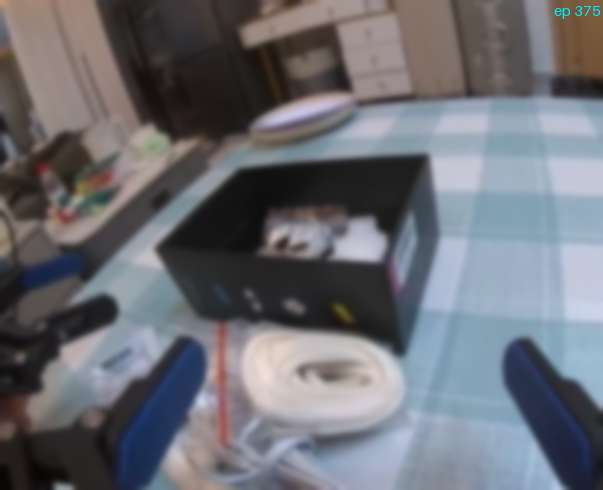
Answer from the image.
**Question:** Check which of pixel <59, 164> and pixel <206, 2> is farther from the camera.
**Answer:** Between pixel <59, 164> and pixel <206, 2>, the object deeper in the scene is pixel <206, 2>.

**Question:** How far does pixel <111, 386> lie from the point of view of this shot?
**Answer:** The range from the camera to pixel <111, 386> is 0.25 m.

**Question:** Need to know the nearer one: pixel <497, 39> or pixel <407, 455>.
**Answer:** In this photo, of pixel <497, 39> and pixel <407, 455>, the one closer to the camera is pixel <407, 455>.

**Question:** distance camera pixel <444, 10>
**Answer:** In camera coordinates, pixel <444, 10> has a depth of 1.40 m.

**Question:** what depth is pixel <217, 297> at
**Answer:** Pixel <217, 297> appears at a camera distance of 0.25 m.

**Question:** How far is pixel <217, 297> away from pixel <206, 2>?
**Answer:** Measured point to point, pixel <217, 297> and pixel <206, 2> are 2.35 m apart.

